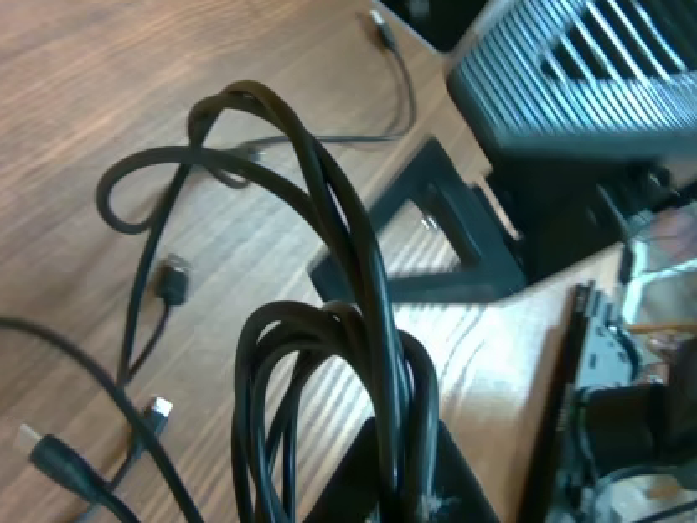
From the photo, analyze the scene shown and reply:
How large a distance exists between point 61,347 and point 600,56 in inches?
9.36

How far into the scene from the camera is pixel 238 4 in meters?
0.358

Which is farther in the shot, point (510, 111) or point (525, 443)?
point (525, 443)

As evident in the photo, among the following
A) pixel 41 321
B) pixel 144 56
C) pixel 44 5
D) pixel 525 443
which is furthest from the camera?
pixel 525 443

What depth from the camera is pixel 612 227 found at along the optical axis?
0.157 metres

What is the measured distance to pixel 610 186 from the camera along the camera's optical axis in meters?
0.156

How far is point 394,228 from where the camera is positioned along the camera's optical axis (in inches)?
14.99

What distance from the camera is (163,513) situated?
247 millimetres

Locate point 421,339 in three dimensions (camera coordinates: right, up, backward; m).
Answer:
(0.050, -0.053, -0.367)

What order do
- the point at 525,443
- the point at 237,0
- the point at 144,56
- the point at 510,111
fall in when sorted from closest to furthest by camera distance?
the point at 510,111
the point at 144,56
the point at 237,0
the point at 525,443

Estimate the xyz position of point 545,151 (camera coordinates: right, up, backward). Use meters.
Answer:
(0.031, 0.017, -0.082)

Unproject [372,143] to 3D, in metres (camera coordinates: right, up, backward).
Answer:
(0.019, 0.086, -0.394)

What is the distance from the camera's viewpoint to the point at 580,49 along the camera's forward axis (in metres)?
0.086

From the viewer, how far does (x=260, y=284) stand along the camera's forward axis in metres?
0.308

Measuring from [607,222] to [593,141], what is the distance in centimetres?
8.4

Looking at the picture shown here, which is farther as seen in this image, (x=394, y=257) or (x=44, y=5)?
(x=394, y=257)

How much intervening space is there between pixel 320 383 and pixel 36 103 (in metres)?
0.197

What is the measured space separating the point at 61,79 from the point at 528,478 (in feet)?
1.257

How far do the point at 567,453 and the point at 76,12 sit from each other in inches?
16.10

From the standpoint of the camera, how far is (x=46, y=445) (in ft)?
0.758

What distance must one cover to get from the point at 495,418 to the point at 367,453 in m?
0.338

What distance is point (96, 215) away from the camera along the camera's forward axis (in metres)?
0.268

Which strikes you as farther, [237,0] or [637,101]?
[237,0]
